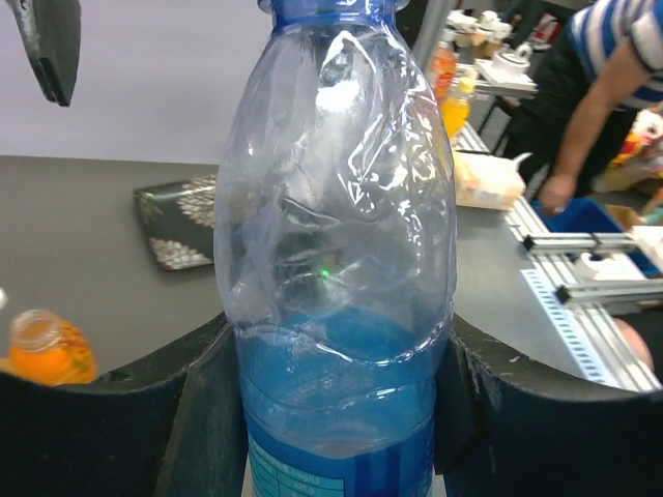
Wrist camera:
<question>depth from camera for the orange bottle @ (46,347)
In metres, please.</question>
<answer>0.386 m.</answer>
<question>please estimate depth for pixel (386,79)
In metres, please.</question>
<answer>0.082 m.</answer>
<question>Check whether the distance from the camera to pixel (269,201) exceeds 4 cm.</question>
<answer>Yes.</answer>
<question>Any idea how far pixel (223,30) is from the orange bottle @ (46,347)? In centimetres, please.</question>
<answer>53.5 cm.</answer>
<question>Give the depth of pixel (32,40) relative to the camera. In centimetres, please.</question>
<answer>9.5 cm.</answer>
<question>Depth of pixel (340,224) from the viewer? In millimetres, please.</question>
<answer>80 mm.</answer>
